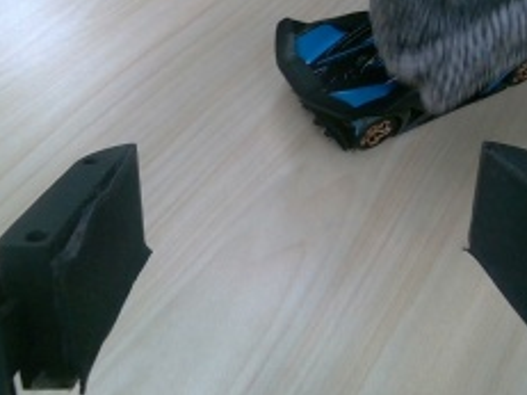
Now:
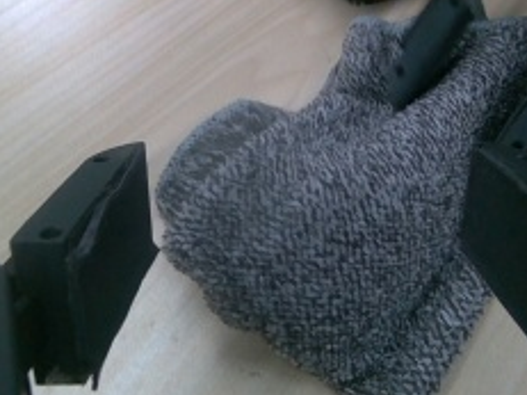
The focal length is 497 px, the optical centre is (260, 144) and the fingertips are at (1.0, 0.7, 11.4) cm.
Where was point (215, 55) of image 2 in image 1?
[206, 232]
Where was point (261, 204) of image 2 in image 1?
out of view
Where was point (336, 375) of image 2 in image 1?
out of view
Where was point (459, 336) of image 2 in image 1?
out of view
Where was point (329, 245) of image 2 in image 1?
out of view
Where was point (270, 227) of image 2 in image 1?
out of view
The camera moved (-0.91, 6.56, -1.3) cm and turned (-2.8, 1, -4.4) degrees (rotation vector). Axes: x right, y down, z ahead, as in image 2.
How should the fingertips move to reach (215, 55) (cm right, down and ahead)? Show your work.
In image 1: (206, 232)
Lens distortion: small
Corrected for the turn = (206, 232) rotated by (2.8, -1, 4.4) degrees = (192, 203)
Shift in y = 203 − 55 = 148 px
Pixels from centre = 203 − 144 = 59 px
Depth = (focal length × move down − pixels from centre × move ahead) ÷ shift = (497 × 6.56 − 59 × (-1.3)) ÷ 148 = (3260.32 − (-76.7)) ÷ 148 = 3337.02 ÷ 148 = 22.5 cm
Right of the camera = (x − centre x) × depth ÷ focal length = (215 − 260) × 22.5 ÷ 497 = -2.0 cm
Down from the camera = (y − centre y) × depth ÷ focal length = (55 − 144) × 22.5 ÷ 497 = -4.0 cm
From the fingertips = (right, down, depth) − fingertips = (-2.0, -4.0, 22.5) − (1.0, 0.7, 11.4) = (-3.0, -4.7, 11.1) cm
Between the fingers? no
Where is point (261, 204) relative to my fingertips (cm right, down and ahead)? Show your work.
In image 1: out of view, so can't triangulate
Depth ≈ 14.2 cm
Right of the camera = (x − centre x) × depth ÷ focal length = (261 − 260) × 14.2 ÷ 497 = 0.0 cm
Down from the camera = (y − centre y) × depth ÷ focal length = (204 − 144) × 14.2 ÷ 497 = 1.7 cm
From the fingertips = (right, down, depth) − fingertips = (0.0, 1.7, 14.2) − (1.0, 0.7, 11.4) = (-1.0, 1.0, 2.8) cm
Between the fingers? no
